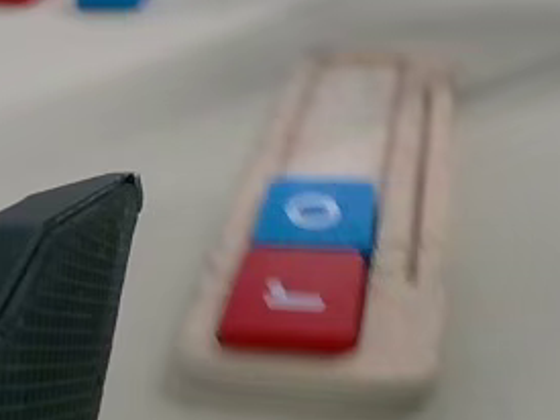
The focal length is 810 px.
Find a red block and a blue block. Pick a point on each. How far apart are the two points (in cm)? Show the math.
Red block: at (296, 302), depth: about 18.2 cm
Blue block: at (308, 213), depth: about 21.0 cm
Difference in the image plane: about 1.8 cm
Depth difference = 21.0 - 18.2 = 2.8 cm
Distance = sqrt(difference in the image plane^2 + depth difference^2) = sqrt(1.8^2 + 2.8^2) = 3.3 cm
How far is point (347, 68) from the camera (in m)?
0.290
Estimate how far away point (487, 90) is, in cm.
28.0
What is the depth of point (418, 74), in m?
0.280
